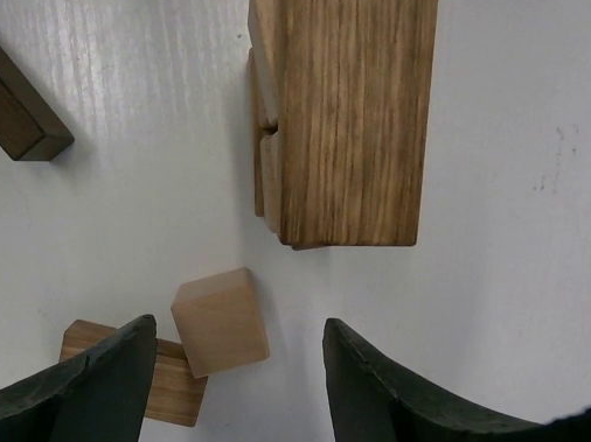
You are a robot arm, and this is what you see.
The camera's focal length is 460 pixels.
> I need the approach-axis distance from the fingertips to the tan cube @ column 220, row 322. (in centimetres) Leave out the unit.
1.0
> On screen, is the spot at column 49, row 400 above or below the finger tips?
below
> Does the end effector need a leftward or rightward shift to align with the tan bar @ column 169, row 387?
left
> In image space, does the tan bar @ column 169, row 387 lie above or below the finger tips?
below
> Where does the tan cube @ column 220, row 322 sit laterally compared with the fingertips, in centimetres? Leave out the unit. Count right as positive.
-0.7
